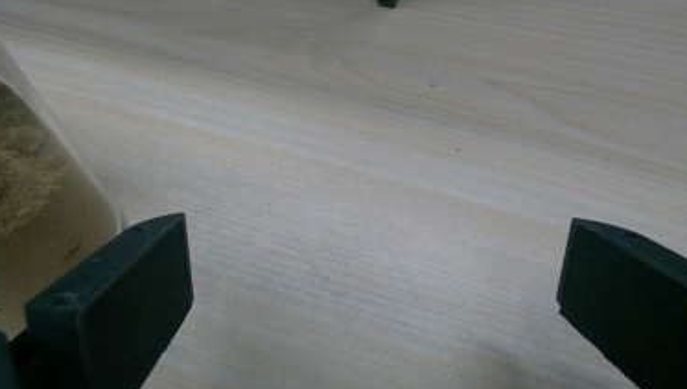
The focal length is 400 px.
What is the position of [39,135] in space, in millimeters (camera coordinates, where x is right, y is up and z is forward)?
(-90, 18, 117)

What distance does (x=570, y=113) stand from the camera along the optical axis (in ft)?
0.671

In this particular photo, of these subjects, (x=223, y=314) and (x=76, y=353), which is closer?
(x=76, y=353)

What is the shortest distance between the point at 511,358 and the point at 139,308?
0.120 metres

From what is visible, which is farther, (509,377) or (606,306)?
(509,377)

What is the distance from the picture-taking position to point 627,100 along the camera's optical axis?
21.0 cm

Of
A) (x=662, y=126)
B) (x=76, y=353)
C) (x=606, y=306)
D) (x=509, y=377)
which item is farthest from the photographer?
(x=662, y=126)

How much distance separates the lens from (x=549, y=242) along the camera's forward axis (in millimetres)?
161

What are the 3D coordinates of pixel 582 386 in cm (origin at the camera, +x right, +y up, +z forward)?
(7.8, -6.3, 13.0)

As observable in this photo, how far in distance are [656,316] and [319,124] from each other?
15.7cm

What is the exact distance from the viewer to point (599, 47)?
0.779 feet

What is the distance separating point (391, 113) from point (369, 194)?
2.07 inches

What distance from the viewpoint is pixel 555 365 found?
134mm

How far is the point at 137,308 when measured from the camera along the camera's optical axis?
67 millimetres

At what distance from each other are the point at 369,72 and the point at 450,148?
68mm

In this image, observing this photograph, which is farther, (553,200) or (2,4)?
(2,4)

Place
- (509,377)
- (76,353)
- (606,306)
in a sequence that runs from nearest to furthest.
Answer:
(76,353)
(606,306)
(509,377)

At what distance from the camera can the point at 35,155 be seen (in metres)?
0.115

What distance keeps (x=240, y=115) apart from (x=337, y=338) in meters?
0.123

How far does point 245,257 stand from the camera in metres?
0.158

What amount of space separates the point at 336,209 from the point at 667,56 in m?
0.215

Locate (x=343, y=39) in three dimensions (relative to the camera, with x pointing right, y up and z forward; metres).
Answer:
(0.000, 0.094, 0.244)

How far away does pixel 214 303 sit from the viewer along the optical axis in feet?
0.483
